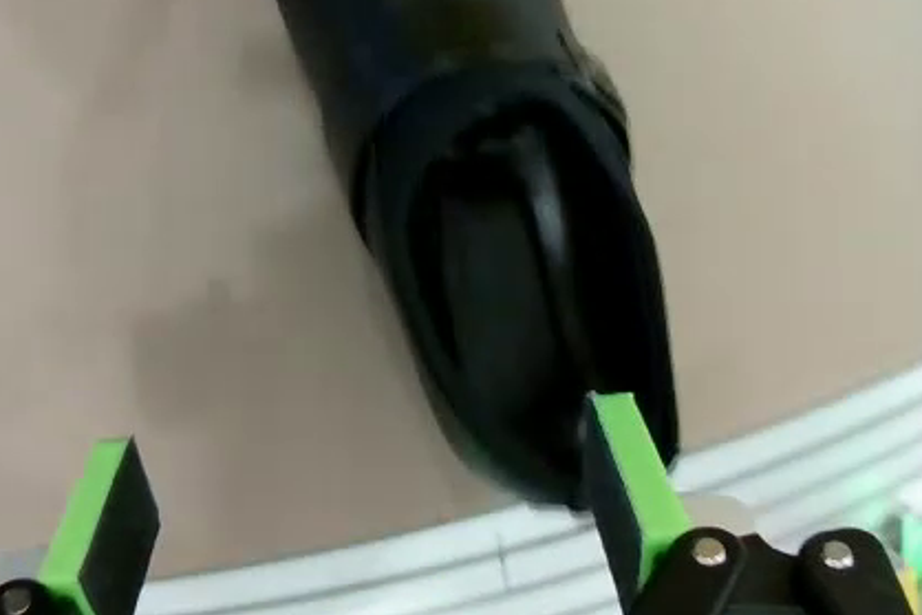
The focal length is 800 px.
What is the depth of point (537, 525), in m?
0.442
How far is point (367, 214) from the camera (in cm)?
19.7
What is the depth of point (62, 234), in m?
0.268
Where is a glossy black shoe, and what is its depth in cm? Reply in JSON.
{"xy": [473, 124], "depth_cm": 18.0}
